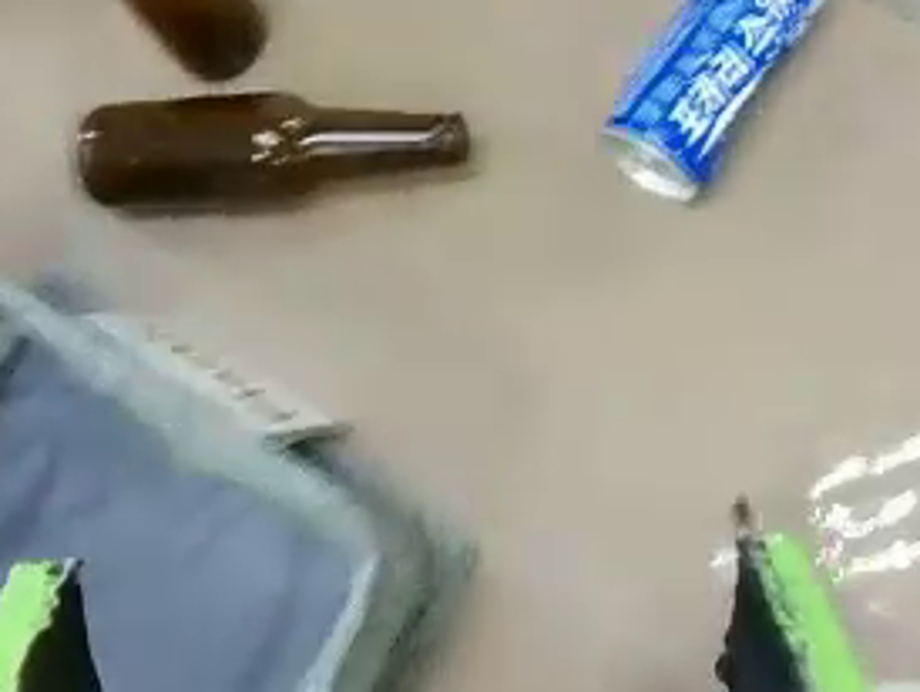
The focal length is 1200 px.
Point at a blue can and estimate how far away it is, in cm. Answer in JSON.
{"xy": [757, 5], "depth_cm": 51.0}
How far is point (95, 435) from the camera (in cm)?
56.9
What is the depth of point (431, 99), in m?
0.593
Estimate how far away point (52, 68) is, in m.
0.675
